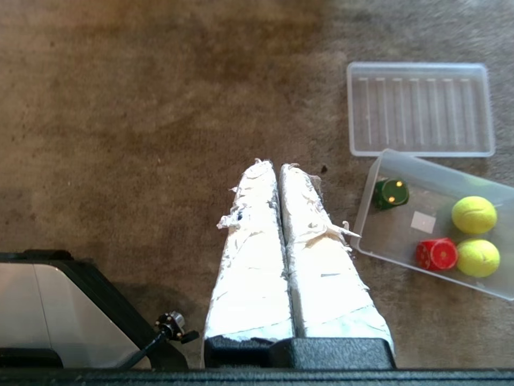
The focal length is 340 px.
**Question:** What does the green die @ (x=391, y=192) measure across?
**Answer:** 0.058m.

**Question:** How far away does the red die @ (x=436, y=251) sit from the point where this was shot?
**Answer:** 0.570m.

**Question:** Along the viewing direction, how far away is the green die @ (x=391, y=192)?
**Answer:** 0.577m.

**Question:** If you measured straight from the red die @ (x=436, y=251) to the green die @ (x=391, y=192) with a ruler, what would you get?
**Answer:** 0.123m.

